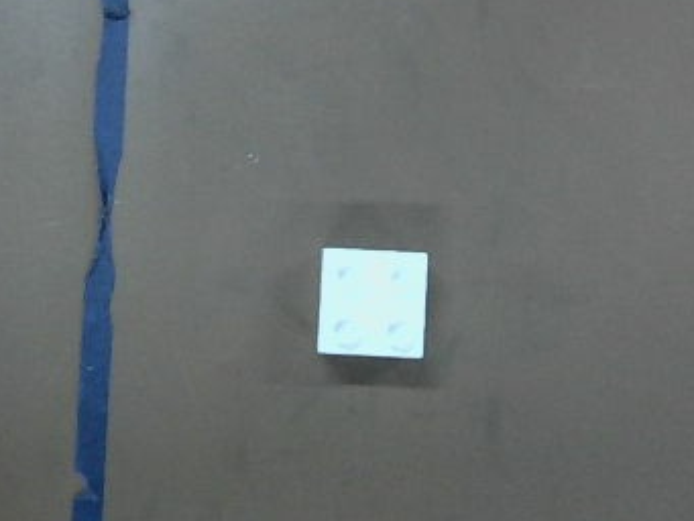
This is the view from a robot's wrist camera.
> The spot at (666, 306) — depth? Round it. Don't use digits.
thirty-one centimetres
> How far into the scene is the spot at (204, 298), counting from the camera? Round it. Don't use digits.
thirty centimetres
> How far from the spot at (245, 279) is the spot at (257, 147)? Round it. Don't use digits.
four centimetres
